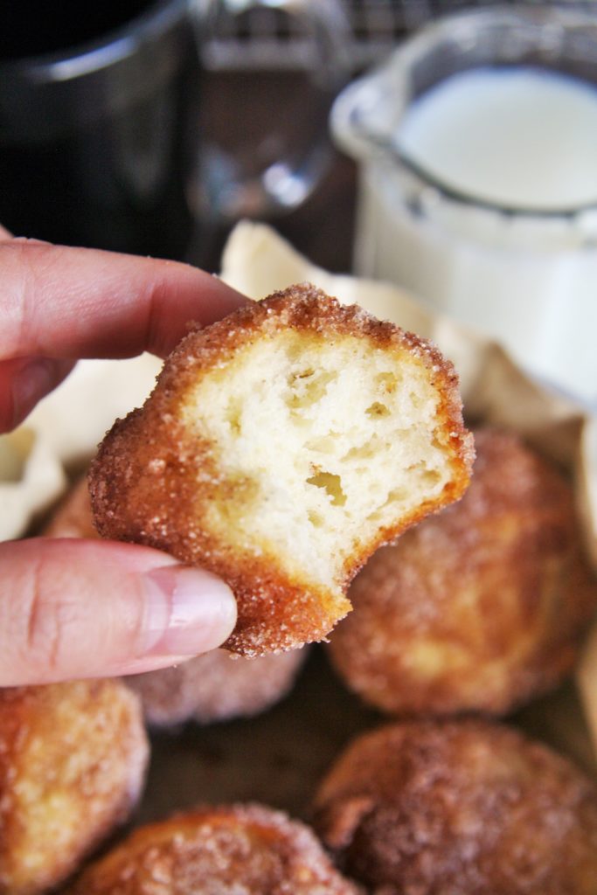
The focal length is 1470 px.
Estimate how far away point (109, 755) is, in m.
0.22
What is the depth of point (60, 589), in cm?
16.5
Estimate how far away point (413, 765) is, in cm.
23.0
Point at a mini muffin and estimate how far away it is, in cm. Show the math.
Pixel: (286, 456)
Edges: (111, 537), (447, 363)
Size in the image = √((447 − 111)² + (537 − 363)²) = 378 px
True size ≈ 4.4 cm
Depth = focal length × true size / size in the image = 1470 × 4.4 / 378 = 17.1 cm
